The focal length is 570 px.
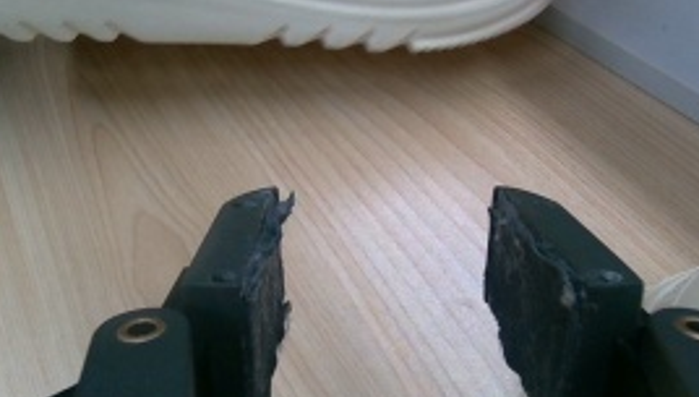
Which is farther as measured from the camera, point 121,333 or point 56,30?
point 56,30

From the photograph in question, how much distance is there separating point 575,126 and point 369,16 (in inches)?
3.50

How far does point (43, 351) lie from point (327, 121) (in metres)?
0.137

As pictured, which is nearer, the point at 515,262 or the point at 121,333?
the point at 121,333

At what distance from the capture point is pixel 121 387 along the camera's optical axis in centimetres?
6.0

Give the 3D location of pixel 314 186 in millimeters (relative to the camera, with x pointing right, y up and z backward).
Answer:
(-14, 5, -219)

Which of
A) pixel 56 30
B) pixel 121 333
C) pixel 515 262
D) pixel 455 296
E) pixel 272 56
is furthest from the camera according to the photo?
pixel 272 56

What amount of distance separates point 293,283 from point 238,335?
4.85 inches

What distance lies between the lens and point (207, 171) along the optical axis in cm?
23.1

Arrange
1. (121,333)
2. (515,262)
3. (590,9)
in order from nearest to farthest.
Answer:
1. (121,333)
2. (515,262)
3. (590,9)

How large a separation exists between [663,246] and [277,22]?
0.508 feet

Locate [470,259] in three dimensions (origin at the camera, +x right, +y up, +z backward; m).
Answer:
(0.041, -0.021, -0.193)

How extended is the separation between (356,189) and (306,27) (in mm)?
63

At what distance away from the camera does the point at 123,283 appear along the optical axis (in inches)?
8.13

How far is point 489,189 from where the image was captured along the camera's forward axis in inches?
8.17

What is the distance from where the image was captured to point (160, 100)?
258 millimetres

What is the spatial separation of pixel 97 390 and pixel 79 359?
152 mm

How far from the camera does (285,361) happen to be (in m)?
0.182

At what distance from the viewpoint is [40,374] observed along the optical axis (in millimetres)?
191

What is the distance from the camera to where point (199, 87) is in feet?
0.852

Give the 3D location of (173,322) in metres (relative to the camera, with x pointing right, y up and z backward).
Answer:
(-0.022, -0.016, -0.071)

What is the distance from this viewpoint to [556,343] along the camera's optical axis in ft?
0.260
